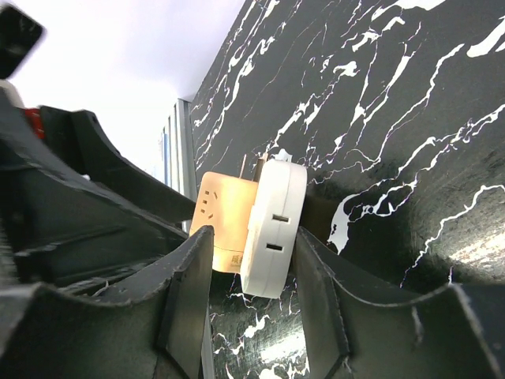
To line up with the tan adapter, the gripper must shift left.
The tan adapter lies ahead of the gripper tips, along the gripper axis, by 1.4 inches.
